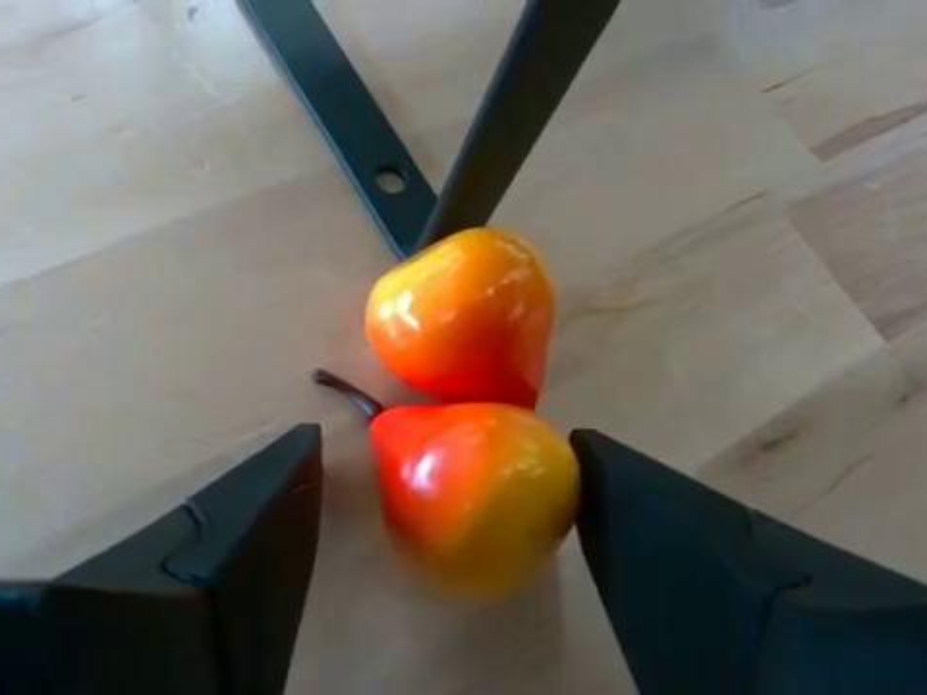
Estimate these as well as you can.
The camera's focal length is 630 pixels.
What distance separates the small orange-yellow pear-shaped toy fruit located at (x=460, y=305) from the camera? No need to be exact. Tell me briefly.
Looks like 10 centimetres.
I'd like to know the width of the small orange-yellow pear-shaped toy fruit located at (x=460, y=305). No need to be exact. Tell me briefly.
Looks like 3 centimetres.
